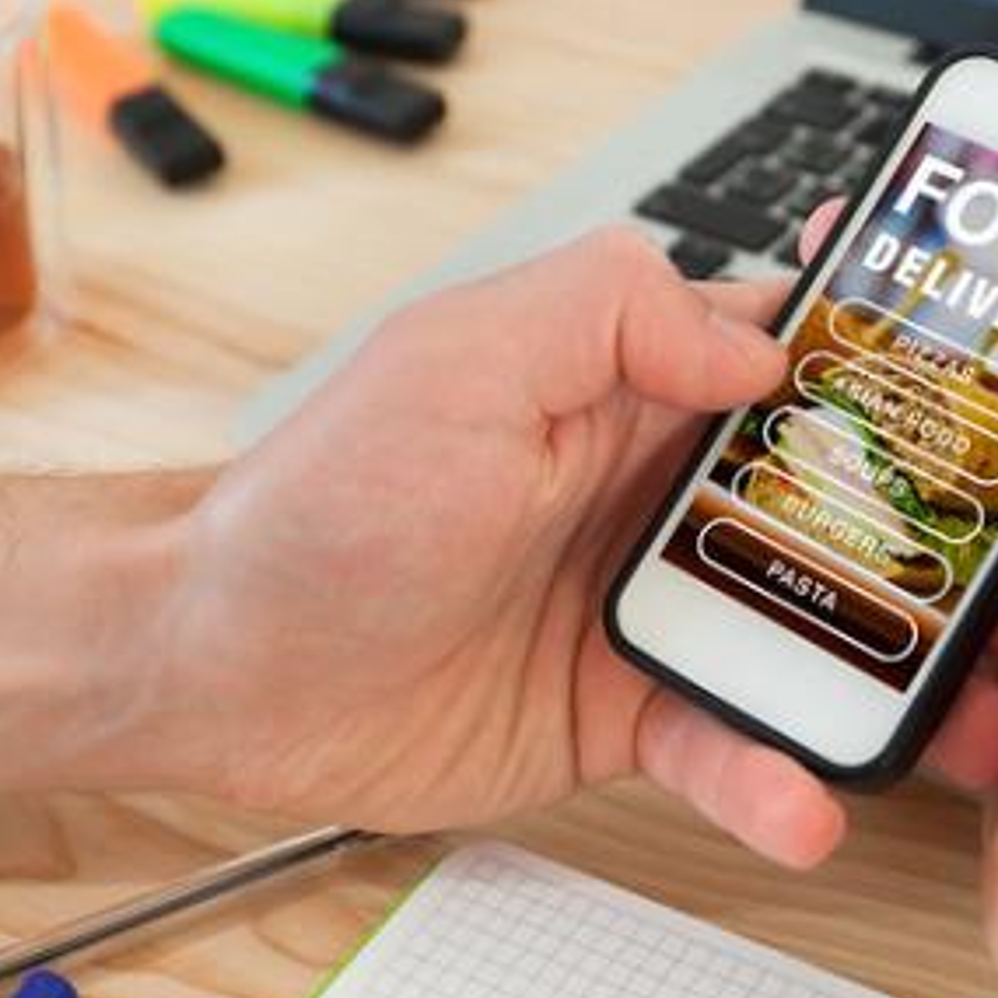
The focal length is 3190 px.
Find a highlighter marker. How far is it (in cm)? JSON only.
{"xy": [302, 8], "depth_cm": 89.8}
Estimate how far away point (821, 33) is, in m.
0.871
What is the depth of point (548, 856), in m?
0.668
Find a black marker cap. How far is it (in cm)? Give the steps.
Position in the image: (397, 26)
Opposite edges: (334, 15), (463, 36)
Apparent span = √((463 − 334)² + (36 − 15)²) = 131 px
Actual span ≈ 3.7 cm
Distance = focal length × actual span ÷ apparent span = 3190 × 3.7 ÷ 131 = 90.1 cm
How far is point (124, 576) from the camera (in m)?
0.673
